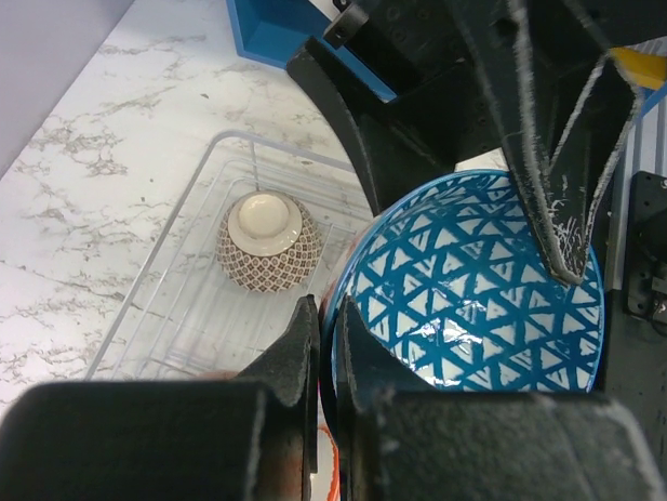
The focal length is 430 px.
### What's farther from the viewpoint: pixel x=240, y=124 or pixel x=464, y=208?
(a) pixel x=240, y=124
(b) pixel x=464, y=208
a

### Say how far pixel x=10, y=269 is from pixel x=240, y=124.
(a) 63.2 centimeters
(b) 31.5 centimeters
b

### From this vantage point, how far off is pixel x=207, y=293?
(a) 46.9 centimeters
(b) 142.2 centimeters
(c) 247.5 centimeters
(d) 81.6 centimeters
a

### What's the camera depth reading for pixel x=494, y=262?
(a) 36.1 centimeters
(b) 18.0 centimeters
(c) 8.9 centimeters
b

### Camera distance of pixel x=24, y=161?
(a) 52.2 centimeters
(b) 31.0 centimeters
a

